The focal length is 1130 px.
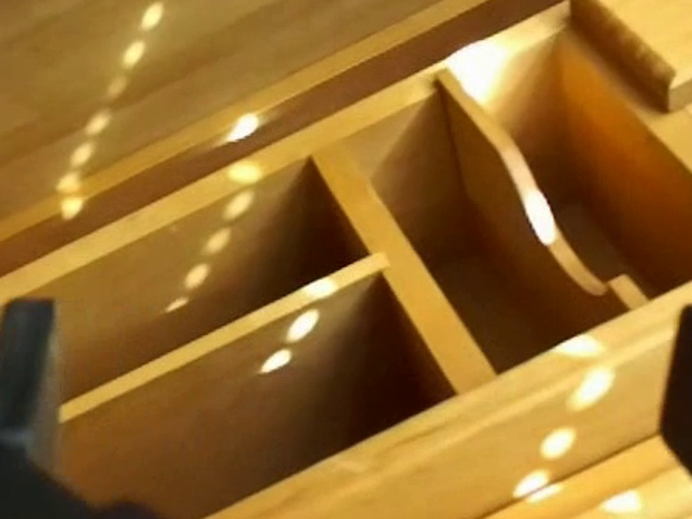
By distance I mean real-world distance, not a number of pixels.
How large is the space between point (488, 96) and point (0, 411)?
506mm

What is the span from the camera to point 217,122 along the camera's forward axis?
76.1 cm

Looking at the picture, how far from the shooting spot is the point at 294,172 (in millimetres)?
590

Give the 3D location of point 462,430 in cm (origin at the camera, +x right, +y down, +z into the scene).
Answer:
(4.4, 6.7, 46.2)

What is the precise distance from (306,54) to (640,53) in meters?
0.26

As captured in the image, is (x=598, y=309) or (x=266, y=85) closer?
(x=598, y=309)

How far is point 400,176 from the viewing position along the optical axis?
2.062ft

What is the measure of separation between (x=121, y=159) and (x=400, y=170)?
0.22 meters

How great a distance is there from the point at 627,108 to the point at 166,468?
0.947 ft

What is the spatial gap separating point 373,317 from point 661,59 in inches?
7.00

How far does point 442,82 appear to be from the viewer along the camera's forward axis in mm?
593

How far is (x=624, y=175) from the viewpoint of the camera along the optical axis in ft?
1.96

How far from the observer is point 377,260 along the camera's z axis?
54.0 cm

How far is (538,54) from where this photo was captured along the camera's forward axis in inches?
23.77

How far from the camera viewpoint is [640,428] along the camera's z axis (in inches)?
19.44

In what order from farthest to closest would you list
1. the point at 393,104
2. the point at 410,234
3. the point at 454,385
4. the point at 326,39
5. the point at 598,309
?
the point at 326,39
the point at 410,234
the point at 393,104
the point at 598,309
the point at 454,385

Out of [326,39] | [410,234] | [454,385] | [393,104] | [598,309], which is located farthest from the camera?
[326,39]

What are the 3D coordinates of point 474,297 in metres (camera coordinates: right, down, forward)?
(0.069, 0.021, 0.651)

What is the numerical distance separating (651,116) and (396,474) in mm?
221

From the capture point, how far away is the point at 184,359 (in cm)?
52.9

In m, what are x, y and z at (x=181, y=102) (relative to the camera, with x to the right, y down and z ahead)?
(-0.109, -0.104, 0.740)

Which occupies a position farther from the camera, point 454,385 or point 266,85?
point 266,85
